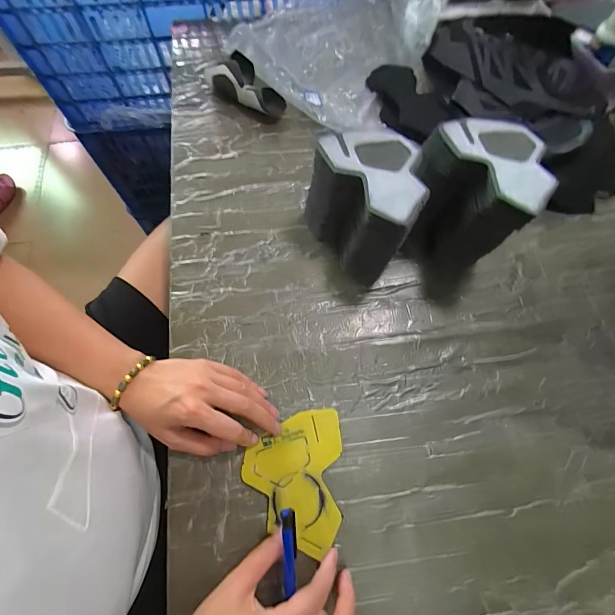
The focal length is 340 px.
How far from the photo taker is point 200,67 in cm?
53.1

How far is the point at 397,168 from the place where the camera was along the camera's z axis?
1.138 ft

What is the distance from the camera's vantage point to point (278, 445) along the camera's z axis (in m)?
0.347

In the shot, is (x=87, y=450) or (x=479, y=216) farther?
(x=479, y=216)

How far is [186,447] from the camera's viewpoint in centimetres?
32.6

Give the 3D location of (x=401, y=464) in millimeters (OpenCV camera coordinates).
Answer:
(96, 160, 349)

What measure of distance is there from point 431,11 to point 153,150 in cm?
61.3

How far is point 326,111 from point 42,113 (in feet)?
5.477

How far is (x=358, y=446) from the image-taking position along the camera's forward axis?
13.91 inches

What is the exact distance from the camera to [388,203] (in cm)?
32.4

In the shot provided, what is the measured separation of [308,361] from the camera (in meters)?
0.383

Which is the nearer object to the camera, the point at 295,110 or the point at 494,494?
the point at 494,494

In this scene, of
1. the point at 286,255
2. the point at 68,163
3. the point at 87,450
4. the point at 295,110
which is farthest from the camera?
the point at 68,163

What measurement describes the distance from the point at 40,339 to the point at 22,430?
0.153 meters

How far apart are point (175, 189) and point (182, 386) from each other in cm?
27.2

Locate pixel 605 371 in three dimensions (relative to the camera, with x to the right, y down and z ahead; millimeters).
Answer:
(338, 73, 390)

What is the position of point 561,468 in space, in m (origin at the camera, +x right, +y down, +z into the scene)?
(0.258, 0.164, 0.350)

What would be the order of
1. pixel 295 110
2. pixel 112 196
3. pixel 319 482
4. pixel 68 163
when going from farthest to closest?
pixel 112 196 → pixel 68 163 → pixel 295 110 → pixel 319 482

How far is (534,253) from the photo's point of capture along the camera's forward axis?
443 mm

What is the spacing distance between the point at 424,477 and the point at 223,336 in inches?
10.09

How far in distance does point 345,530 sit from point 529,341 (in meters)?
0.291

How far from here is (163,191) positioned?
3.018 feet

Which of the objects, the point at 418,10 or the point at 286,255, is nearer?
the point at 286,255
